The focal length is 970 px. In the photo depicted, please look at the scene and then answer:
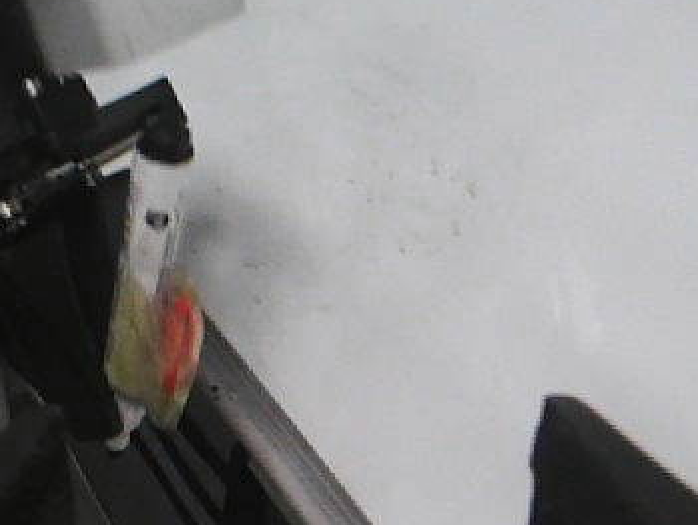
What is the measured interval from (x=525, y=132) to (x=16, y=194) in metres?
0.18

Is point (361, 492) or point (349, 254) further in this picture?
point (349, 254)

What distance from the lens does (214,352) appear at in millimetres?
397

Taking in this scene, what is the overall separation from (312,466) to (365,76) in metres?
0.15

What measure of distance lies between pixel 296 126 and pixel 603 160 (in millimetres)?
136

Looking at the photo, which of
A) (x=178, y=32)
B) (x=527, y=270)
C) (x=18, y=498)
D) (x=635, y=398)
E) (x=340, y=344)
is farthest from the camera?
(x=340, y=344)

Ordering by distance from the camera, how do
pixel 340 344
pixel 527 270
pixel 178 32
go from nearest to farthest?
pixel 178 32, pixel 527 270, pixel 340 344

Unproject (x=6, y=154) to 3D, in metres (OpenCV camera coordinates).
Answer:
(-0.094, -0.029, 0.263)

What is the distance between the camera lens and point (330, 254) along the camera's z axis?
38.1cm

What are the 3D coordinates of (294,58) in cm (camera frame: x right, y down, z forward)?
(-2.4, -8.9, 42.1)

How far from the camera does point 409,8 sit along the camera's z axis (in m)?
0.39

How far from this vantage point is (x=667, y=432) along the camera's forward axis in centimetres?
29.6

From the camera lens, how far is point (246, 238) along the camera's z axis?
40.8cm

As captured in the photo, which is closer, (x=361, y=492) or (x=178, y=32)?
(x=178, y=32)

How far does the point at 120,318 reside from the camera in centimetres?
28.4

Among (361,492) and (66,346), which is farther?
(361,492)

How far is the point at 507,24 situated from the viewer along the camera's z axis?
0.36 metres

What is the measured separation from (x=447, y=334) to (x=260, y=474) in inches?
3.55

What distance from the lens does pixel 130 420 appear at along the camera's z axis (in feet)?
1.01

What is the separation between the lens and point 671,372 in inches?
11.81

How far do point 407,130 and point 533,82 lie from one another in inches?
2.06

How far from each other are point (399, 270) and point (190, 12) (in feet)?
0.48

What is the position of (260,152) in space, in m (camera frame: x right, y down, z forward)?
(-0.038, -0.047, 0.417)
